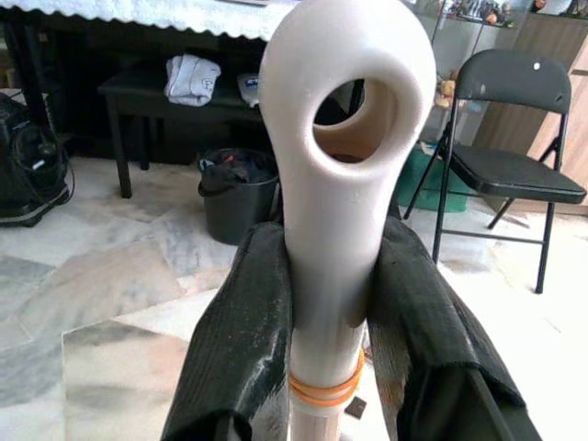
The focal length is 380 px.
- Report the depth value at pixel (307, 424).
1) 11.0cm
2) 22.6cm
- 1
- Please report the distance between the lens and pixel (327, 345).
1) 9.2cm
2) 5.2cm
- 1
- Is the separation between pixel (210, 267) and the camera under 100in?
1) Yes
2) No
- 1
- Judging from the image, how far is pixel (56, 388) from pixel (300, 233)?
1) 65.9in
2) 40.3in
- 2
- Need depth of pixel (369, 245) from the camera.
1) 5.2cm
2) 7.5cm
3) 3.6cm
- 2
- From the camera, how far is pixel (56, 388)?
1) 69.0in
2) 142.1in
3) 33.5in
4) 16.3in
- 3
